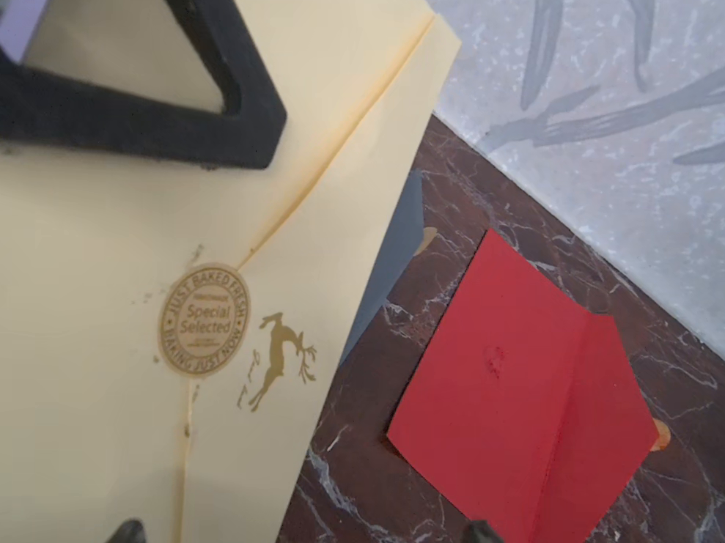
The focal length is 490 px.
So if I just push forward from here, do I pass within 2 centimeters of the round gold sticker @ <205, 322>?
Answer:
no
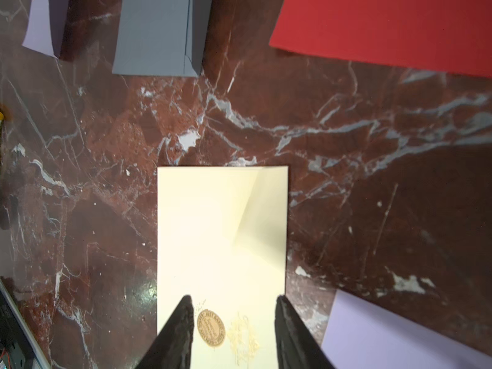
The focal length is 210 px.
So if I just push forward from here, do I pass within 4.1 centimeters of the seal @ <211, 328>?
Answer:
no
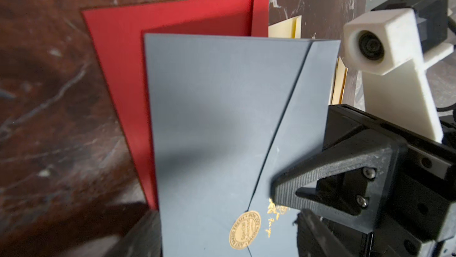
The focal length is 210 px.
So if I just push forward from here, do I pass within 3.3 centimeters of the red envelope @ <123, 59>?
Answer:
no
